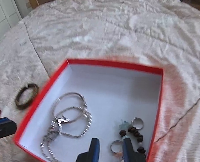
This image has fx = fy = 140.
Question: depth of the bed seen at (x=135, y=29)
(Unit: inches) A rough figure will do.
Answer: 17in

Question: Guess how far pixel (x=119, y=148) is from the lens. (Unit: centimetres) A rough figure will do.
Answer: 18cm

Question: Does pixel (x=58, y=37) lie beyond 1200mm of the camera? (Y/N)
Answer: N

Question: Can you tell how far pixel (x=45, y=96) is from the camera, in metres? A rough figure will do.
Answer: 0.25m

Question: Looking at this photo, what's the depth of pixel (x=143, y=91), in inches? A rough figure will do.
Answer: 9in

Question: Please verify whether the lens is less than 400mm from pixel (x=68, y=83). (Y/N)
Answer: Y

